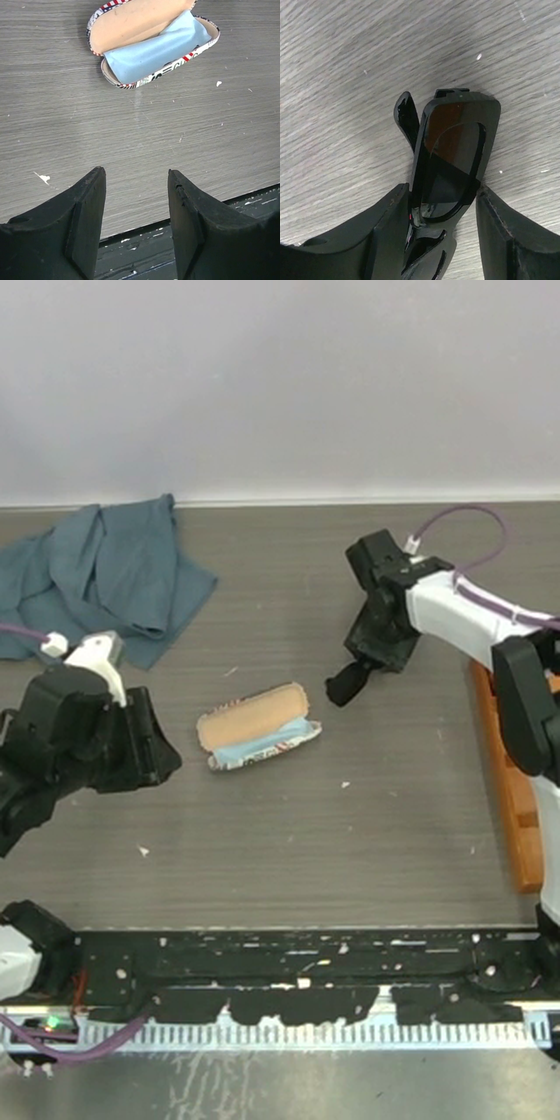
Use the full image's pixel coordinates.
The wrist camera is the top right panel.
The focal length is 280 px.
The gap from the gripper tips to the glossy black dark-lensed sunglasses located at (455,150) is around 3.7 cm.
